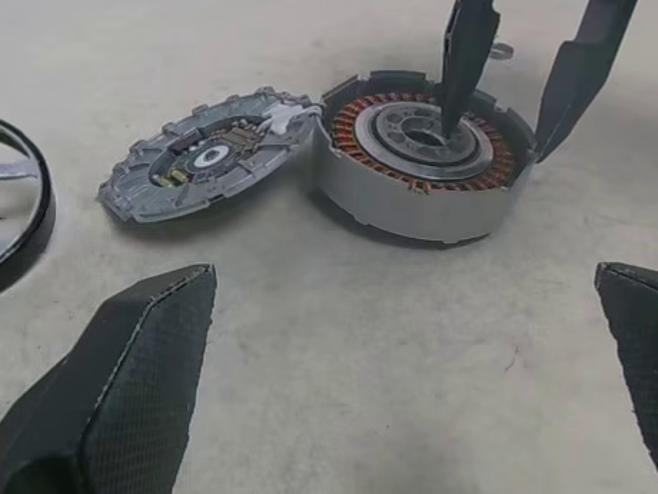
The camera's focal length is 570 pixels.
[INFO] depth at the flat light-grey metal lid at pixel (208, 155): 8.5 inches
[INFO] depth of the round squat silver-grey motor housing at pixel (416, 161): 8.5 inches
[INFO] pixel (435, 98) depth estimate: 9.9 inches
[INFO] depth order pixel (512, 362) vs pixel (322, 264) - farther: Pixel (322, 264)
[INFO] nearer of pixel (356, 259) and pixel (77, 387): Pixel (77, 387)
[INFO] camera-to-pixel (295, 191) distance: 9.2 inches
